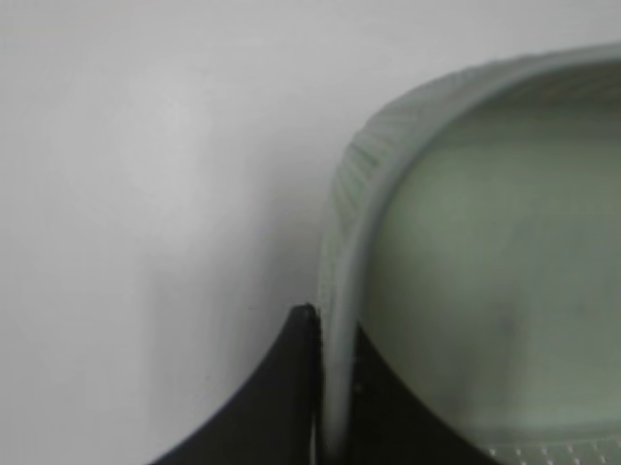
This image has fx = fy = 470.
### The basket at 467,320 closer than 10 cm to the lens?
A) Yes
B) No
B) No

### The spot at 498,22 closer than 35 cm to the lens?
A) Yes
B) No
A) Yes

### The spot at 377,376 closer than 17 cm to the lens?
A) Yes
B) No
A) Yes

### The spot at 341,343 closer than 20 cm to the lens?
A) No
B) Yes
B) Yes

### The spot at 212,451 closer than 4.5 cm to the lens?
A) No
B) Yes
A) No

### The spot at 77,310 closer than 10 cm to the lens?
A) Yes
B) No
B) No

